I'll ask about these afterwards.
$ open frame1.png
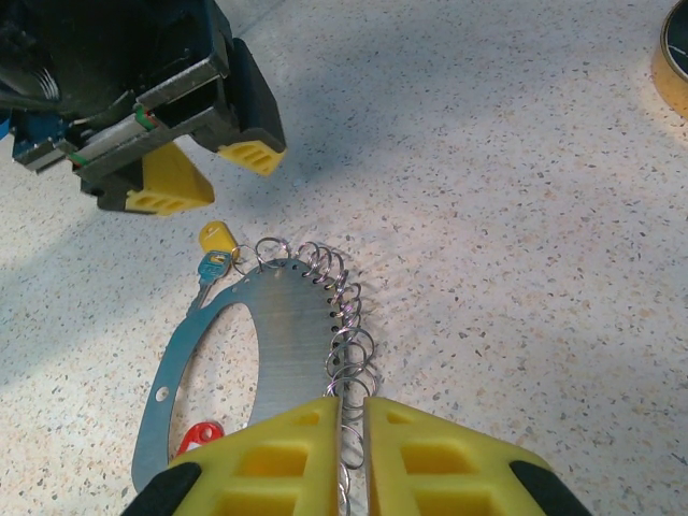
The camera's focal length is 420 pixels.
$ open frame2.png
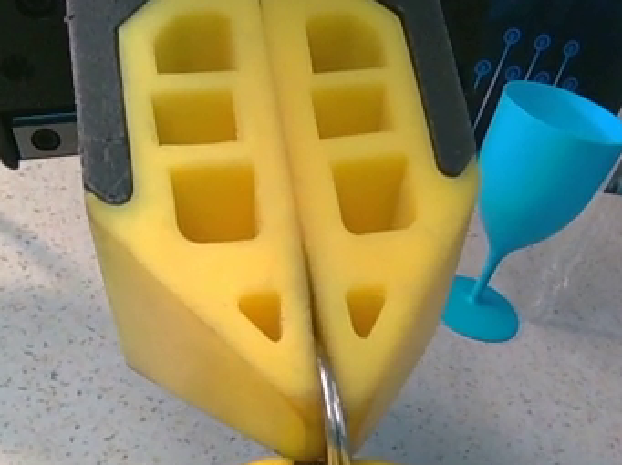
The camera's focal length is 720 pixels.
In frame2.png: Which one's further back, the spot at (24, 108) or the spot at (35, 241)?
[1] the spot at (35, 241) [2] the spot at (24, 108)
[1]
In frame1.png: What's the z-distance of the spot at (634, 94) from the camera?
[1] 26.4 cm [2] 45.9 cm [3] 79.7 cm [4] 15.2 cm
[1]
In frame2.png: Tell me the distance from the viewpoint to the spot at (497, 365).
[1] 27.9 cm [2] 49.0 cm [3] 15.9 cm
[2]
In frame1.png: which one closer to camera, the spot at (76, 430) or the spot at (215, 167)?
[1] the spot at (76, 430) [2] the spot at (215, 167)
[1]
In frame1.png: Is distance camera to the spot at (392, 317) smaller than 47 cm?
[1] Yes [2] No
[1]
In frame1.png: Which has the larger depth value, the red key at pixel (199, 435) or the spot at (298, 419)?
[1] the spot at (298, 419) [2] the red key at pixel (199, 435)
[2]
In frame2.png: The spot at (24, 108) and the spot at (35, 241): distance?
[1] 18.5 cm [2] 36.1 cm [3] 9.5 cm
[2]
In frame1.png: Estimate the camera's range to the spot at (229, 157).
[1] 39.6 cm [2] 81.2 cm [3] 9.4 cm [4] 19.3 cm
[4]
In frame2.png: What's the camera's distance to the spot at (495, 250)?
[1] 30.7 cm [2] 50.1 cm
[2]
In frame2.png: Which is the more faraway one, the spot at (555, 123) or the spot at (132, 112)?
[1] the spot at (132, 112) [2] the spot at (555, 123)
[2]
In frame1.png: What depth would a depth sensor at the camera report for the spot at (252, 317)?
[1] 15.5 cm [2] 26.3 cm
[2]
